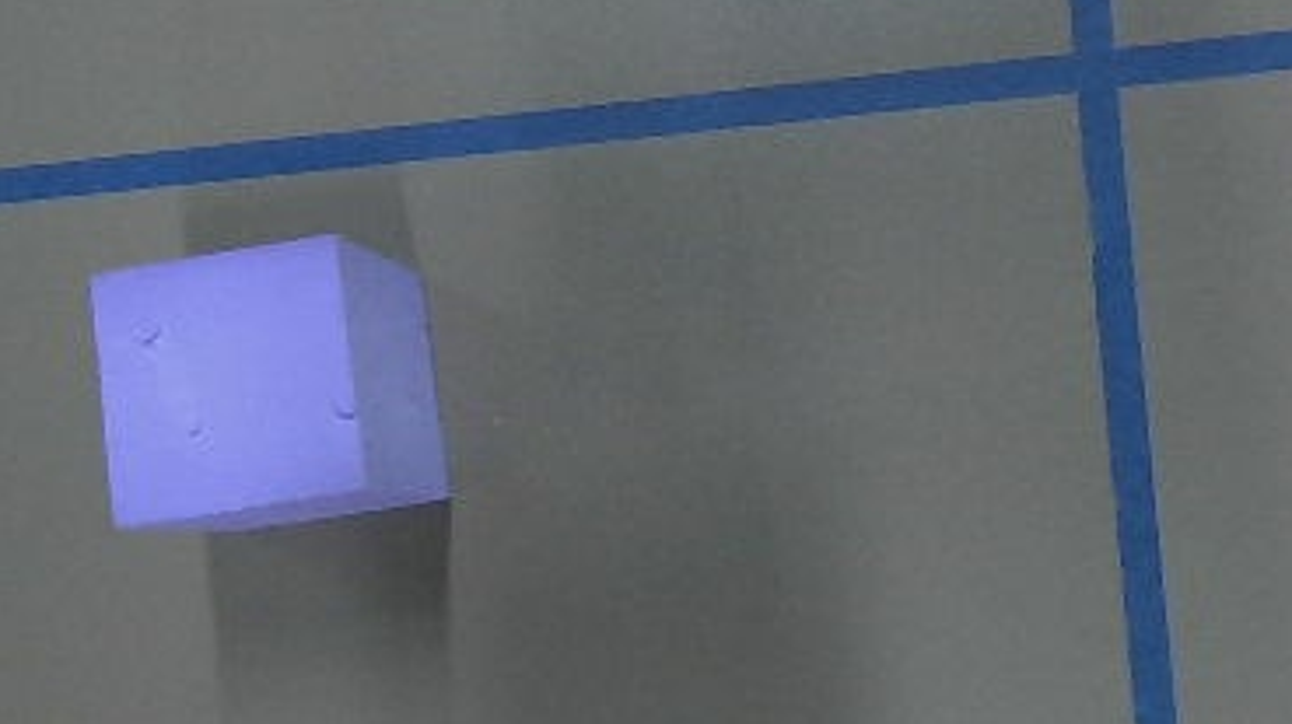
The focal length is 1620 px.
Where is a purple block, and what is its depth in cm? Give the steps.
Position in the image: (271, 396)
Opposite edges: (103, 405), (430, 364)
Size in pixels = sqrt((430 - 103)^2 + (405 - 364)^2) = 330 px
Actual size: about 7.9 cm
Distance from the camera = focal length * actual size / size in pixels = 1620 * 7.9 / 330 = 38.8 cm
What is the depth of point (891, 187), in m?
0.414
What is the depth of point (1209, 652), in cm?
39.3
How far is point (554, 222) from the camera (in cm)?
42.5
